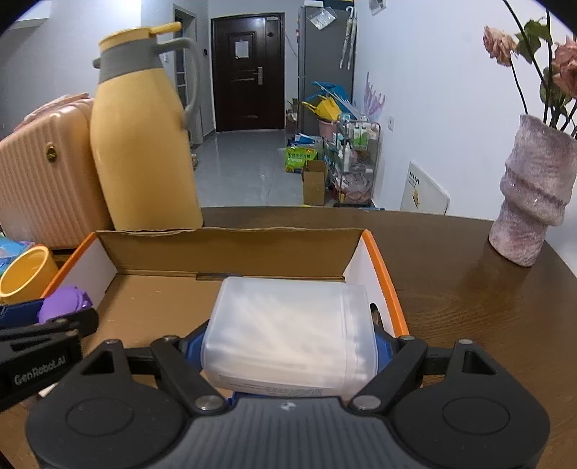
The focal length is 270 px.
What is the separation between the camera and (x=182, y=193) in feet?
1.112

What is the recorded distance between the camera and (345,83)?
2255mm

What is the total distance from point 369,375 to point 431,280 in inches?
10.40

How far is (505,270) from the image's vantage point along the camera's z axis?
12.97 inches

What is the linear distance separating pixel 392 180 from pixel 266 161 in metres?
1.827

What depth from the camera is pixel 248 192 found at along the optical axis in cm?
236.3

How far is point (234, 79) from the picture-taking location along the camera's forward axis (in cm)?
358.8

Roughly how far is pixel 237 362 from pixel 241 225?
322 millimetres

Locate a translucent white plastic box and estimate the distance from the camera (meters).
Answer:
[289,332], 0.115 meters

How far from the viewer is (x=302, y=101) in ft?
7.857

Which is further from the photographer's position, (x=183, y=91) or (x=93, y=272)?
(x=183, y=91)

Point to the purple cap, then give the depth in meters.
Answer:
(63,303), 0.144 meters

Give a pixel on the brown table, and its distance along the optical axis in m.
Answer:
(469, 289), 0.301 m

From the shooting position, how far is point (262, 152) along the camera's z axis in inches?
128.18

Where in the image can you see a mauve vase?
(534, 195)

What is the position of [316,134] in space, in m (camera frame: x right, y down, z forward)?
(0.281, -1.331, 2.602)

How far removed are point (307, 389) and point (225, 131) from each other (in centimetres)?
479.3

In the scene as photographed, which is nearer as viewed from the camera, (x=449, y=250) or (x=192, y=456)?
(x=192, y=456)

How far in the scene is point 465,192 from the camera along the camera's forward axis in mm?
799

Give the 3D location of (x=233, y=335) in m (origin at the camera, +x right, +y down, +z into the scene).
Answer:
(-0.024, 0.032, 0.112)

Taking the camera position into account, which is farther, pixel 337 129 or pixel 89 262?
pixel 337 129
